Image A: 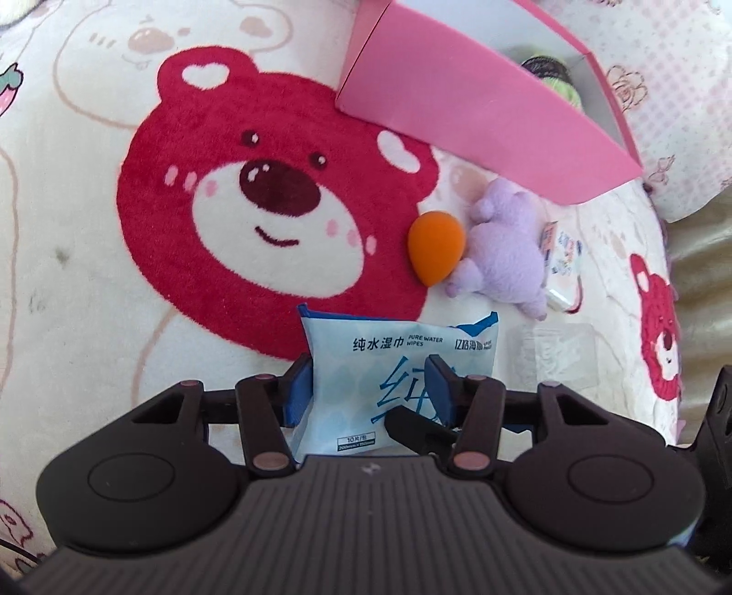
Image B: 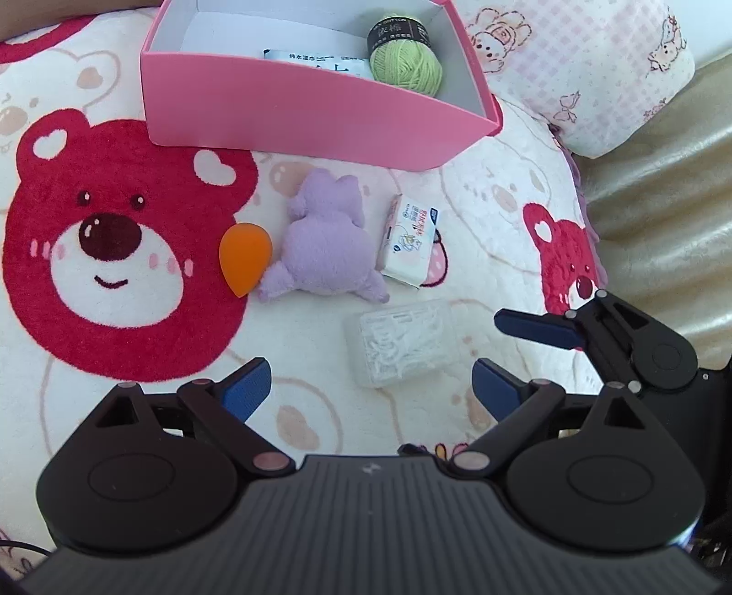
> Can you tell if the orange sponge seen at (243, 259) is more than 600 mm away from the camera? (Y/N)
N.
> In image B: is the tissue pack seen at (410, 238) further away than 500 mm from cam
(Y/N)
N.
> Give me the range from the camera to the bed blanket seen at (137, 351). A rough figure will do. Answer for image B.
Approximately 198 mm.
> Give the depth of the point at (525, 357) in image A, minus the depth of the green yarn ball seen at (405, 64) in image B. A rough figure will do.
-56 mm.
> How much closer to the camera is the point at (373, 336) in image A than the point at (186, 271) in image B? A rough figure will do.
86 mm.
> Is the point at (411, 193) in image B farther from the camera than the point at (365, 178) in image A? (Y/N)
Y.
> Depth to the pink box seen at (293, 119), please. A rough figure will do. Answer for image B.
Approximately 236 mm.
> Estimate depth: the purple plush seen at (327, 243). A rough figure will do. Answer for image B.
Approximately 250 mm.
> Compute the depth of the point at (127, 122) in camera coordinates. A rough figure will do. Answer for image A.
Approximately 177 mm.
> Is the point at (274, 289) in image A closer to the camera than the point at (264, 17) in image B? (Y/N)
Y.
